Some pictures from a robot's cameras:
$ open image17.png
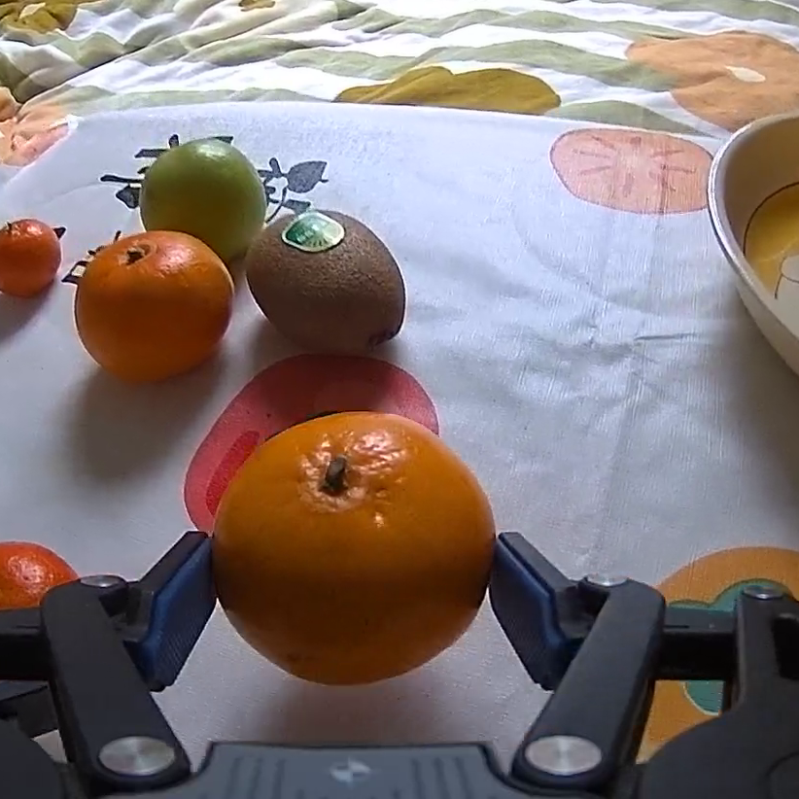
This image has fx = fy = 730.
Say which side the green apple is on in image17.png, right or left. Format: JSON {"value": "left"}
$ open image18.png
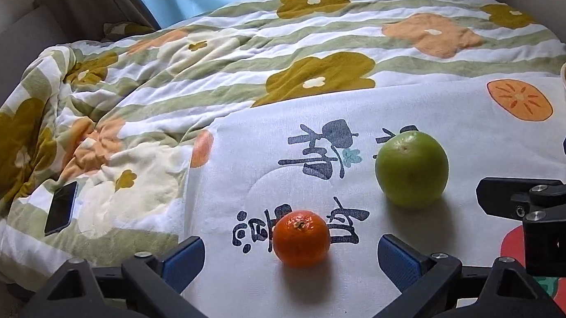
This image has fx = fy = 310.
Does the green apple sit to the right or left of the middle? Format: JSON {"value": "right"}
